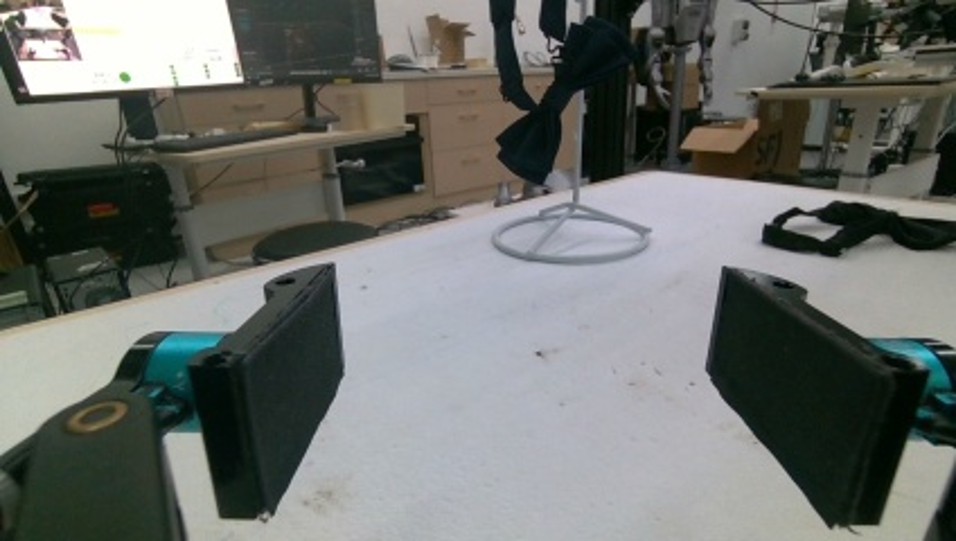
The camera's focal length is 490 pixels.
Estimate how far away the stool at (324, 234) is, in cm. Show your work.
Real size ≈ 28.9 cm
Endpoints: (253, 251), (363, 225)
Size in pixels = √((363 − 253)² + (251 − 225)²) = 113 px
Distance from the camera = focal length × real size / size in pixels = 490 × 28.9 / 113 = 125.3 cm
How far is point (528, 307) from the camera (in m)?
0.30
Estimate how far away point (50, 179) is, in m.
2.10
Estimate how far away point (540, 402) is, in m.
0.21
